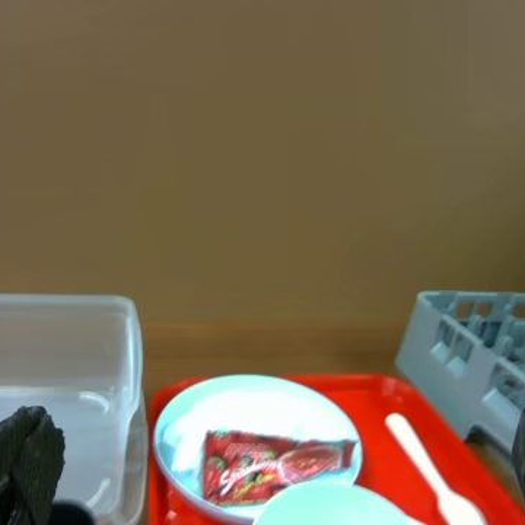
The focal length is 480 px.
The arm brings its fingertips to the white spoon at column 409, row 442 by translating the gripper 4.7 inches to the right, 11.6 inches down and 10.8 inches forward.
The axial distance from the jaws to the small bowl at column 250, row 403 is 12.1 inches.
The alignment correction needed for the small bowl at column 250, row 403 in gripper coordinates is 1.6 inches to the left and 10.7 inches down.
